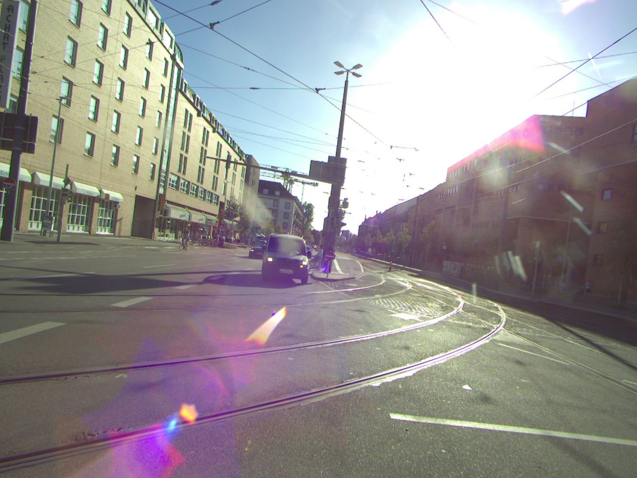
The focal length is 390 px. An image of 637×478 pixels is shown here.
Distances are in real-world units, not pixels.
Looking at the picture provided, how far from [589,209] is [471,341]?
5072 centimetres

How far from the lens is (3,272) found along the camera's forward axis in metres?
9.66

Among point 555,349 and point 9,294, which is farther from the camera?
point 555,349

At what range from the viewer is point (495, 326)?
10300 millimetres

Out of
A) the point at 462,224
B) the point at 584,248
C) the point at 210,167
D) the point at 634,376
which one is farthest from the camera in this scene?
the point at 462,224

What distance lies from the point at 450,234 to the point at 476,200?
281 inches

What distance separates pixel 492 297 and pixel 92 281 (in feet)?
58.6

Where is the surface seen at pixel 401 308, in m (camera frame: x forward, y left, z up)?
(11.46, -2.48, -1.97)

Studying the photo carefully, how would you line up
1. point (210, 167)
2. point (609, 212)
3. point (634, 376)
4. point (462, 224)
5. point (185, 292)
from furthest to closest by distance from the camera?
point (462, 224)
point (210, 167)
point (609, 212)
point (185, 292)
point (634, 376)

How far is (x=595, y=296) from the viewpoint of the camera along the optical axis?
3886 centimetres

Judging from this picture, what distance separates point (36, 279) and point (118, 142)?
101 feet

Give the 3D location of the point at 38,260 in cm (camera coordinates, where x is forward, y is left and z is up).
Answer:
(1321, 911, -69)

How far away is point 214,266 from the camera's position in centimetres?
1925

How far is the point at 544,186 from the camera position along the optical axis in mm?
49193

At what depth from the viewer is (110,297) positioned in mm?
7899

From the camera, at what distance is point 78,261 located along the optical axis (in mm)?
14659

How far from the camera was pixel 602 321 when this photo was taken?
14.9m

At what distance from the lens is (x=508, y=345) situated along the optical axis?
788cm

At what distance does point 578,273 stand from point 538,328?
49.1 meters

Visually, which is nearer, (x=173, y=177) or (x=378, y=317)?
(x=378, y=317)

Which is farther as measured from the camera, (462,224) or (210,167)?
(462,224)

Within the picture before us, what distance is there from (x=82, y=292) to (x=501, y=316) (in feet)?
38.8

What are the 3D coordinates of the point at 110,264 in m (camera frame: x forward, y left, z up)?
(14.47, 7.48, -0.89)
